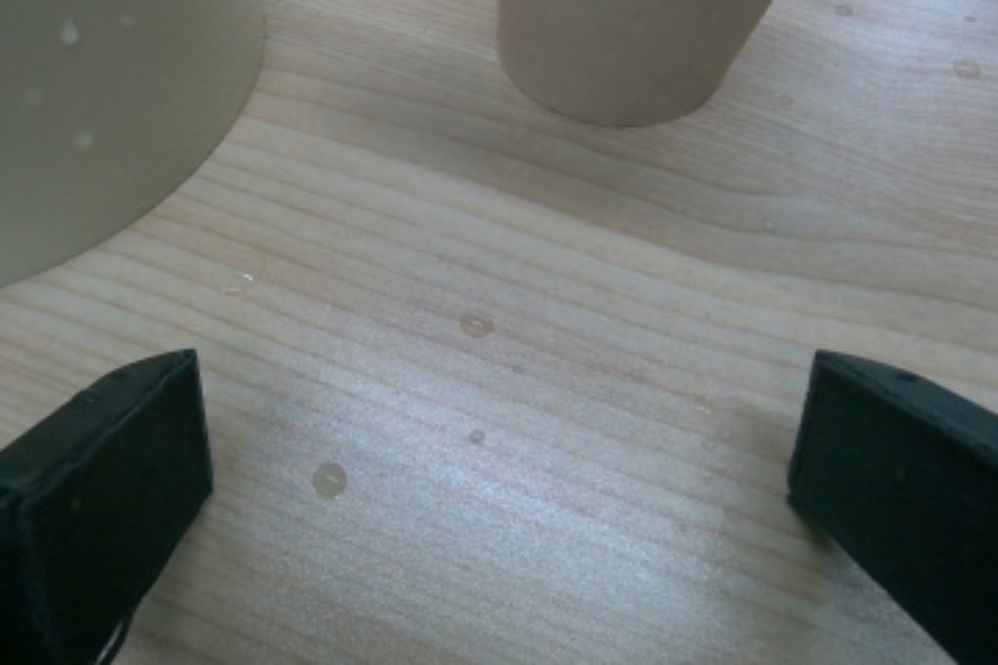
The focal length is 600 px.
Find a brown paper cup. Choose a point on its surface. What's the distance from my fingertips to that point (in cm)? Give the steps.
Where the fingertips would meet: pixel (492, 367), depth ≈ 11.2 cm
Brown paper cup: pixel (619, 62), depth ≈ 11.5 cm
Ahead = object depth − fingertip depth = 11.5 − 11.2 = 0.3 cm
Right of the fingertips ≈ 2.5 cm
Down from the fingertips ≈ -5.9 cm
Distance = √(ahead² + right² + down²) = √(0.3² + 2.5² + (-5.9)²) = 6.4 cm
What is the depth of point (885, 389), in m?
0.07
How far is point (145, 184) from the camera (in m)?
0.12
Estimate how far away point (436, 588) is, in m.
0.09
